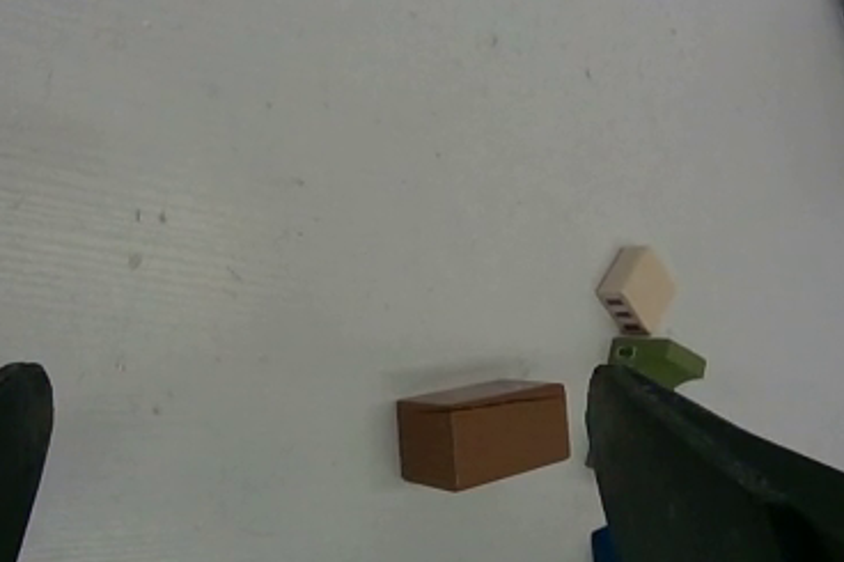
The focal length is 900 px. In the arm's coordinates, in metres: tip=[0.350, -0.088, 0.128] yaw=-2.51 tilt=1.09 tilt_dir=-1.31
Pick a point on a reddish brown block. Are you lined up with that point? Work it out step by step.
Reddish brown block: pixel (482, 434)
Going straight down, the gripper lands at: (59, 413)
Error right in the image ≈ 0.141 m
Error up in the image ≈ -0.008 m
Image right, in the arm's axes = (cos(yaw), sin(yaw)) = (cos(-2.51), sin(-2.51)) = (-0.807, -0.590)
Image up, in the arm's axes = (-sin(yaw), cos(yaw)) = (0.590, -0.807)
Move = error right × image right + error up × image up = 0.141 × (-0.807, -0.590) + (-0.008) × (0.590, -0.807) = (-0.119, -0.077) m
Target = tip + move = (0.350, -0.088) + (-0.119, -0.077) = (0.231, -0.165) m
Length of the move = √((-0.119)² + (-0.077)²) = 0.142 m
Lined up (within 0.02 m)? 0.142 ≥ 0.02, so no
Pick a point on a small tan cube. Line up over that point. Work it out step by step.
Small tan cube: pixel (641, 283)
Going straight down, the gripper lands at: (59, 413)
Error right in the image ≈ 0.253 m
Error up in the image ≈ 0.056 m
Image right, in the arm's axes = (cos(yaw), sin(yaw)) = (cos(-2.51), sin(-2.51)) = (-0.807, -0.590)
Image up, in the arm's axes = (-sin(yaw), cos(yaw)) = (0.590, -0.807)
Move = error right × image right + error up × image up = 0.253 × (-0.807, -0.590) + 0.056 × (0.590, -0.807) = (-0.171, -0.194) m
Target = tip + move = (0.350, -0.088) + (-0.171, -0.194) = (0.179, -0.282) m
Length of the move = √((-0.171)² + (-0.194)²) = 0.259 m
Lined up before moving (within 0.02 m)? 0.259 ≥ 0.02, so no
